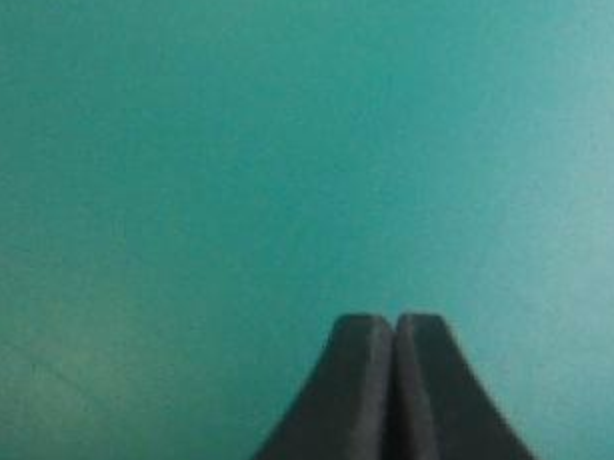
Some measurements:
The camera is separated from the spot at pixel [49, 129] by 365 mm.
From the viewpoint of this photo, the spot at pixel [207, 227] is 339 mm away.
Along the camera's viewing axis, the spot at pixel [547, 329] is 295 mm out.
